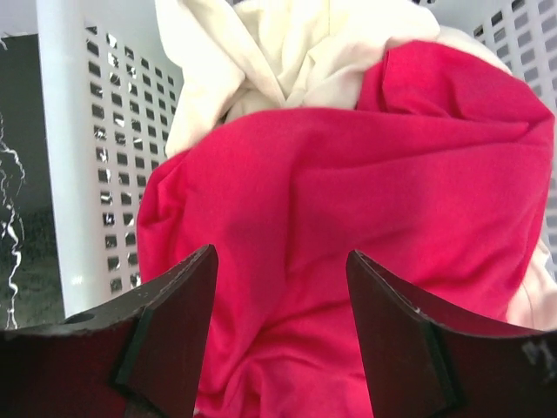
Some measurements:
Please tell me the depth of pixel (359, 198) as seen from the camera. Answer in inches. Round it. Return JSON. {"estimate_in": 6}
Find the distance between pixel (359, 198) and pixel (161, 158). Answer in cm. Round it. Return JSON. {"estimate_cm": 12}
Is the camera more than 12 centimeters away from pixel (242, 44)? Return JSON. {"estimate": true}
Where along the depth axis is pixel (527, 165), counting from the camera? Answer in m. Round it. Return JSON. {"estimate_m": 0.15}
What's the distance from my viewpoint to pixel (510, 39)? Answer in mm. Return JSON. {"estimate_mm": 200}
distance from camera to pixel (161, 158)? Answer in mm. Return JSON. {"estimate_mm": 202}
